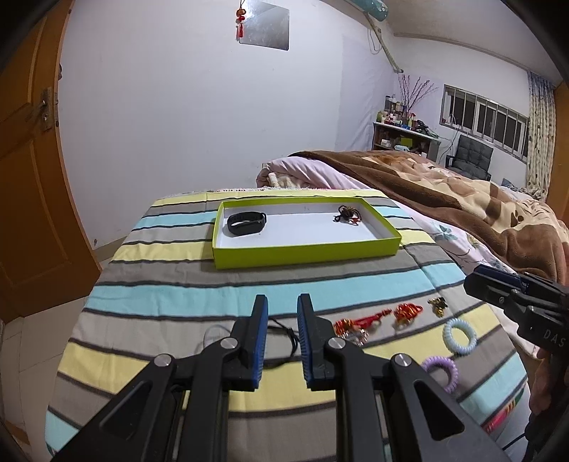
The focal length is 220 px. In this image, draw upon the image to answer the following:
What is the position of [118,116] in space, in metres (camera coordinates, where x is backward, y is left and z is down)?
(-0.757, 0.850, -0.672)

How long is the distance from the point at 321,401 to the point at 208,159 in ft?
4.445

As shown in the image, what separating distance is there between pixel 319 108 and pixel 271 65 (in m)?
0.573

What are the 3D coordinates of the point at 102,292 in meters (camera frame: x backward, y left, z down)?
(-0.222, 0.247, 0.066)

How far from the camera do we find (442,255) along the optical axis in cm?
31.5

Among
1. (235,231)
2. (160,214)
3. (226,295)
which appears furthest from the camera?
(160,214)

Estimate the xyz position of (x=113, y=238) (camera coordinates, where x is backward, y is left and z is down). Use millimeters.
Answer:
(-1046, 1016, -33)

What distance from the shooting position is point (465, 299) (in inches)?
9.11

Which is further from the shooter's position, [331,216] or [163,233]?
[331,216]

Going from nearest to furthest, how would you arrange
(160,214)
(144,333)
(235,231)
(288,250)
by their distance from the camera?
(144,333), (288,250), (235,231), (160,214)

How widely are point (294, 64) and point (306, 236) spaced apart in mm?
1541

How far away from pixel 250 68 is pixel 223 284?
1413 millimetres

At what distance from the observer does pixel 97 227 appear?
0.950m

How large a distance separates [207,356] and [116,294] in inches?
9.78

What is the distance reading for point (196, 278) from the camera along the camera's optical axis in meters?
0.263

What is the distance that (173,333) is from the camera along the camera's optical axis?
0.195 m

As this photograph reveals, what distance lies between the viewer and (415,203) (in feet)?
2.155

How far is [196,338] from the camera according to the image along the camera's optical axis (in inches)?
7.64

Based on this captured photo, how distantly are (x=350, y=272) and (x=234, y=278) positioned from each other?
0.154 m

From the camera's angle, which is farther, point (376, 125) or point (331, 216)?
point (376, 125)

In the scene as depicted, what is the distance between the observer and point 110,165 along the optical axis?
0.858 metres

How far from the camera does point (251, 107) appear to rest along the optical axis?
1.209m

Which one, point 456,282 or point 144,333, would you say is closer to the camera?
point 144,333
